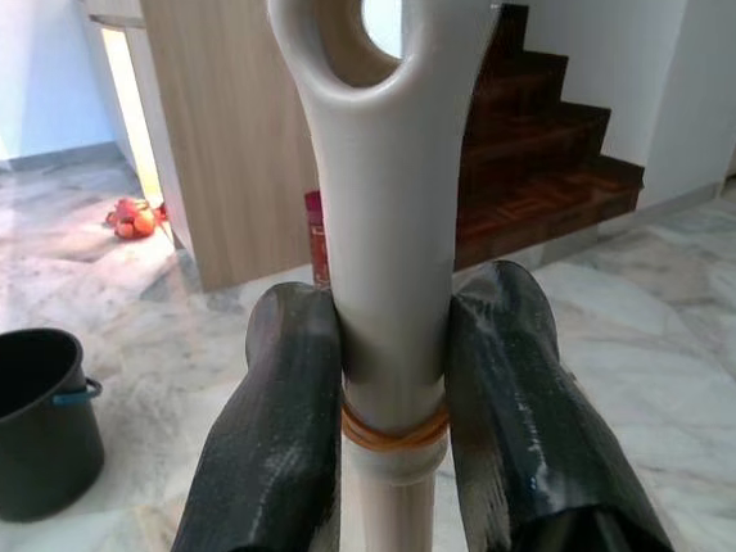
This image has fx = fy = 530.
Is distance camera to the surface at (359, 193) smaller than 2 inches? no
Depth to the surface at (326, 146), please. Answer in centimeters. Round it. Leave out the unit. 7
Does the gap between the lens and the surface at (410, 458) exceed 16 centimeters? no
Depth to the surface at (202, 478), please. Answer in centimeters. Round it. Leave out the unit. 7
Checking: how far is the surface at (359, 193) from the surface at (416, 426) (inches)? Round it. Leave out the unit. 2
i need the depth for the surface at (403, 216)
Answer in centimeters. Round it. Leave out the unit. 8
